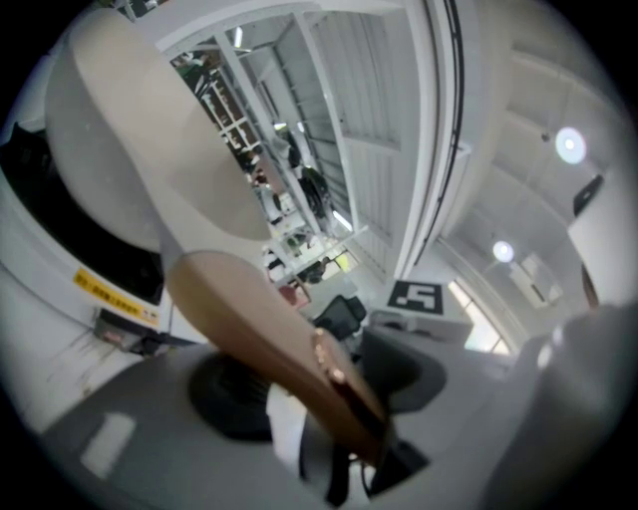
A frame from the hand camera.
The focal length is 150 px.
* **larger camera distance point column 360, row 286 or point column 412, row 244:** point column 360, row 286
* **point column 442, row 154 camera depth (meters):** 1.10
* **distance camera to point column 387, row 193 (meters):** 2.29
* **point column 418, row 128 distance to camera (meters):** 0.93
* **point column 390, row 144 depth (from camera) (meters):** 1.46
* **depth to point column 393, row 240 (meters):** 2.51
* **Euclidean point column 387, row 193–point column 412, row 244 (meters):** 1.03
